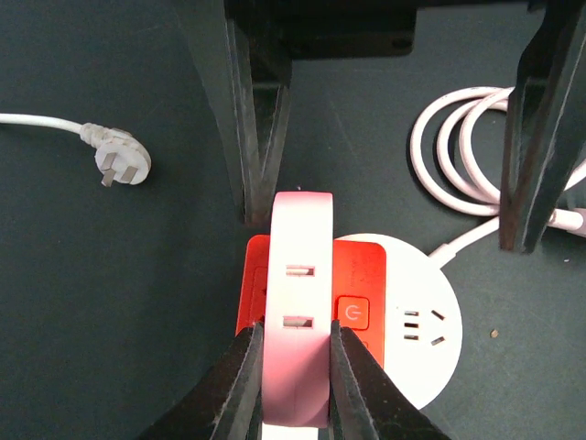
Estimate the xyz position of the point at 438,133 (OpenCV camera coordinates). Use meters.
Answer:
(0.104, -0.065, 0.259)

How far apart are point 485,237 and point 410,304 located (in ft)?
0.265

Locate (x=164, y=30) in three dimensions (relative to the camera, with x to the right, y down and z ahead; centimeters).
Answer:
(-10.8, -16.1, 29.8)

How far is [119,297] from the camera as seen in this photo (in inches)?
9.33

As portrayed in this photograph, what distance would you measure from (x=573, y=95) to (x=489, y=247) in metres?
0.171

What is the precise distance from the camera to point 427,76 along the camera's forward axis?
27.3 cm

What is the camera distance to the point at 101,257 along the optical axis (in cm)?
24.5

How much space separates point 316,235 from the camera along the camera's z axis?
0.097 metres

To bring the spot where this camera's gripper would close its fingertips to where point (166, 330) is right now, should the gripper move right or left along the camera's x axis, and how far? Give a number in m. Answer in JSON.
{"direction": "left", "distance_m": 0.083}

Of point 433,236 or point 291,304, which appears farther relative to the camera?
point 433,236

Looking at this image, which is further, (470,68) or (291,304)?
(470,68)

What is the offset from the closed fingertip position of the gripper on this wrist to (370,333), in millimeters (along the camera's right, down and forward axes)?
(29, 10, 43)

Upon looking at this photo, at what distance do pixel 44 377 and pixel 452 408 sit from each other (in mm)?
252

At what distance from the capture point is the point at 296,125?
0.874 feet

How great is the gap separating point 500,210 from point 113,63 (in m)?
0.304

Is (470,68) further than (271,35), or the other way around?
(470,68)

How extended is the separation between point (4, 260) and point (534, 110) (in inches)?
12.44

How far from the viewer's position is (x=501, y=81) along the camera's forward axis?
0.268 metres

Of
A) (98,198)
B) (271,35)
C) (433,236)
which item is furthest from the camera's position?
(98,198)

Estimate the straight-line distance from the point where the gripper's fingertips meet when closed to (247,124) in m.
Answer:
0.067

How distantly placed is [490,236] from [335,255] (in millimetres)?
143

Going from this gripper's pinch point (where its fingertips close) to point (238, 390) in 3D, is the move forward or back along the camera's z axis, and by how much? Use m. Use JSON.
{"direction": "back", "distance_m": 0.028}

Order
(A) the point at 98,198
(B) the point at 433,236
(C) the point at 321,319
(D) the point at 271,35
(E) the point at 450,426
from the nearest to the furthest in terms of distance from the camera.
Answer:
(C) the point at 321,319 → (D) the point at 271,35 → (E) the point at 450,426 → (B) the point at 433,236 → (A) the point at 98,198

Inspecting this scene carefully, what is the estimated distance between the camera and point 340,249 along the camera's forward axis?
149 millimetres

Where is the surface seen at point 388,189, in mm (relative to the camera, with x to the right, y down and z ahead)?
(66, -23, 249)

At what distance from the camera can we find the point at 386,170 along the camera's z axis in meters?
0.253

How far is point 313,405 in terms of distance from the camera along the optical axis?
8.6cm
